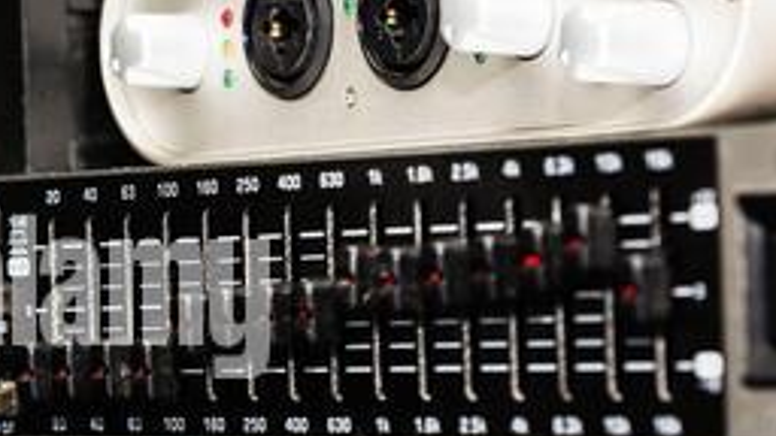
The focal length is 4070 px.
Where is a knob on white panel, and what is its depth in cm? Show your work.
Pixel: (625, 43)
Edges: (562, 43), (692, 43)
Apparent size = 692 - 562 = 130 px
True size ≈ 2.0 cm
Distance = focal length × true size / apparent size = 4070 × 2.0 / 130 = 62.6 cm
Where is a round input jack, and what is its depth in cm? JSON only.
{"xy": [404, 16], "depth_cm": 67.5}
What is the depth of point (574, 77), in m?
0.639
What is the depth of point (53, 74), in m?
0.730
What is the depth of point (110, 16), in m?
0.723
